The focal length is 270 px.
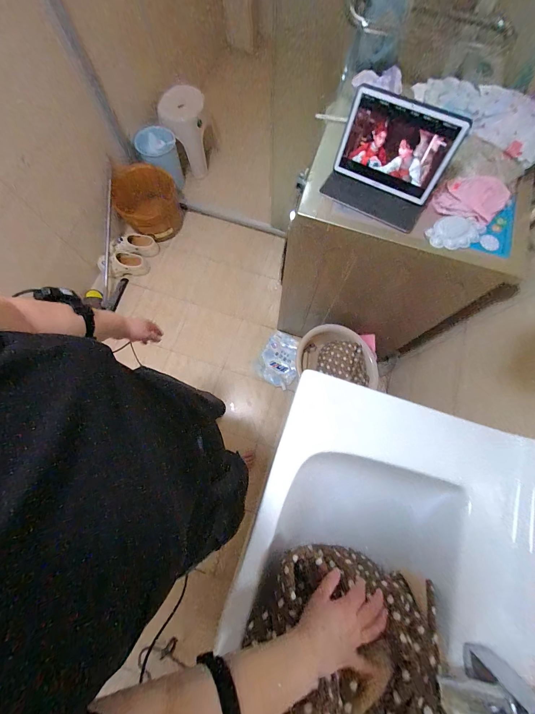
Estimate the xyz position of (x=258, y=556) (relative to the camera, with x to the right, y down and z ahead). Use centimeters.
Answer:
(-1.7, 37.1, 50.2)

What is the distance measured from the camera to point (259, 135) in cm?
147.7

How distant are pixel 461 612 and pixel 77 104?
1.95 metres

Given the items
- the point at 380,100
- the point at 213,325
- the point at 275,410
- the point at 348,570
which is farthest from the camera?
the point at 213,325

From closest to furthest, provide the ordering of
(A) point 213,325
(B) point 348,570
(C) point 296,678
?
(C) point 296,678 < (B) point 348,570 < (A) point 213,325

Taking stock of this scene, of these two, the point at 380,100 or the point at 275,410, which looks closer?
the point at 380,100

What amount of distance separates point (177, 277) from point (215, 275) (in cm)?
23.6

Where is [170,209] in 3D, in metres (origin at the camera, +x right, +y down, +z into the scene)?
(-0.600, -0.915, 1.675)

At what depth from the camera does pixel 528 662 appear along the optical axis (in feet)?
1.43

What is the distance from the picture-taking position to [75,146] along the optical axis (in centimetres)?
121.3

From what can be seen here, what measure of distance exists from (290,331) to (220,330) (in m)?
0.41

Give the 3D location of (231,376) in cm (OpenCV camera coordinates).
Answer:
(-19.5, 10.6, 145.6)

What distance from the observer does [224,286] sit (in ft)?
5.48

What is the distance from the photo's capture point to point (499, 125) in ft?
2.29

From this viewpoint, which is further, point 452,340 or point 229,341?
point 229,341

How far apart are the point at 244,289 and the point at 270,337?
366 mm

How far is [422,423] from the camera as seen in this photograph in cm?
57.3

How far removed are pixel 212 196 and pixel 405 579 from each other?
2008mm

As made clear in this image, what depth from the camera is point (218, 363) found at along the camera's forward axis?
4.880 ft

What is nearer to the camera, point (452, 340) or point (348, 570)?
point (348, 570)

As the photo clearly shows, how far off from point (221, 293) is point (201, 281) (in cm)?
15.3

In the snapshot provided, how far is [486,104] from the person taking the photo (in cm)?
72.3

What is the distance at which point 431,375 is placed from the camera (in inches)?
42.58
